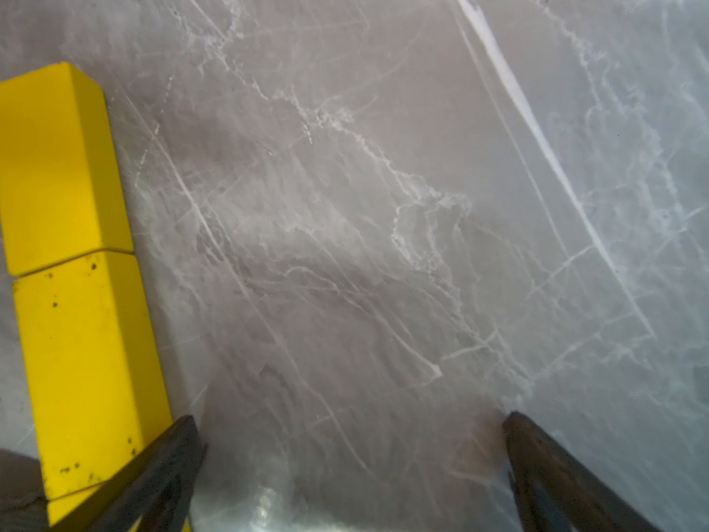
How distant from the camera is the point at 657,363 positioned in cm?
10.3

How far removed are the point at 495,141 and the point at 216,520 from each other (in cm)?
15.2

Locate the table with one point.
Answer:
[398,226]

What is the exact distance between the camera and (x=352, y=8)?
0.116m

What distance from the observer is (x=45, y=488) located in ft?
0.294

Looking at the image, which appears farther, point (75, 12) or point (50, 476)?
point (75, 12)

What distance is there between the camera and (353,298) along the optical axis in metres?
0.107

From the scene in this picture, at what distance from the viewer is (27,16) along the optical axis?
11.8 cm

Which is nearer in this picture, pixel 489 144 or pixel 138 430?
pixel 138 430

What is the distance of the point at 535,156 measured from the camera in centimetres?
11.0

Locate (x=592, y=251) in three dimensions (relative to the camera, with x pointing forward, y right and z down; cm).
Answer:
(10.6, 8.1, -0.5)

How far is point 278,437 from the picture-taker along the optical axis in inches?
4.07

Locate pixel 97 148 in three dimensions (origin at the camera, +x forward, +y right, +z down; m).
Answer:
(0.103, -0.087, -0.037)

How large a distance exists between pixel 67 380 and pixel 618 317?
0.174 m

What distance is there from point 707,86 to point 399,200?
0.118m

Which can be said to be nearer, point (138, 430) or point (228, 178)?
point (138, 430)

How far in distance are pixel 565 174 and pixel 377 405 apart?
0.326ft

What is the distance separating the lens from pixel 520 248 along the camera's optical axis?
0.107 meters
